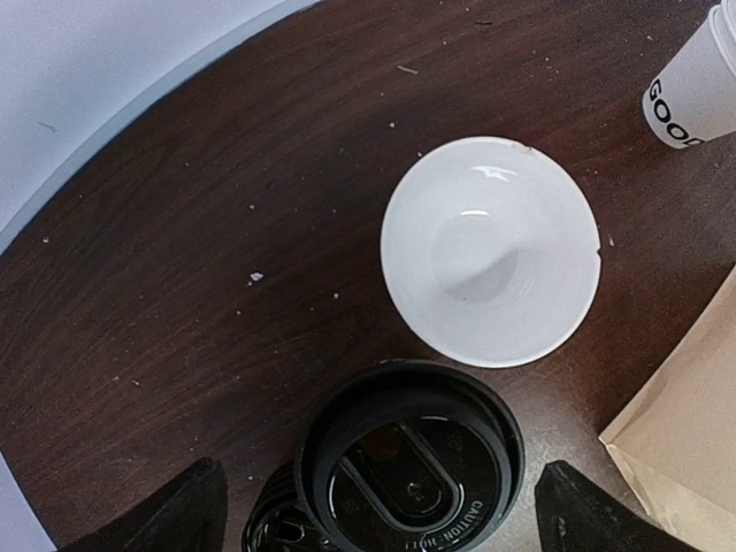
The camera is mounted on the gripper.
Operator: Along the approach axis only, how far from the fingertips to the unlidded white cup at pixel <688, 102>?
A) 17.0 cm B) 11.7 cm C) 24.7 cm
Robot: A
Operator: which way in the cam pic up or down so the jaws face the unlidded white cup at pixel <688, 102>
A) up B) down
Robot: A
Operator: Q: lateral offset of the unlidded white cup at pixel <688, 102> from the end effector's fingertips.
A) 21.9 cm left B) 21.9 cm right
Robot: B
